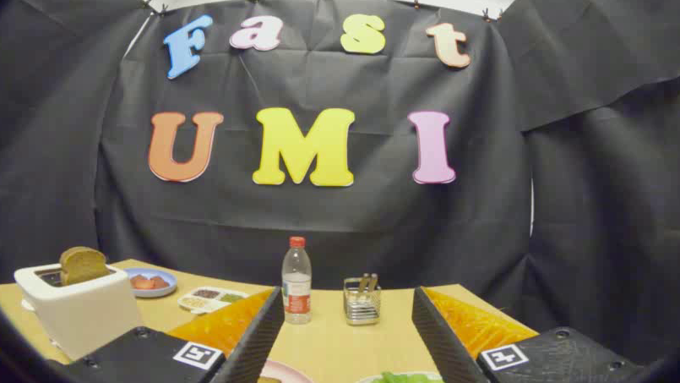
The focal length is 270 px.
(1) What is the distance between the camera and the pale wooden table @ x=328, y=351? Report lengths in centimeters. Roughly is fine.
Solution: 43 cm, roughly.
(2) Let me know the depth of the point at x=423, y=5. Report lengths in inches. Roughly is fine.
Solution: Around 38 in.
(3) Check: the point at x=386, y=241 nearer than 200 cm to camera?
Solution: yes
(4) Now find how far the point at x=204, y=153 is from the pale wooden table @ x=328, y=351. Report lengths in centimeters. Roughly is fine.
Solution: Around 85 cm.
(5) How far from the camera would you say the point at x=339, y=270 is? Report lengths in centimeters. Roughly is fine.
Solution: 93 cm, roughly.
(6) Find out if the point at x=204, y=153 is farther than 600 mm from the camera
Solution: yes
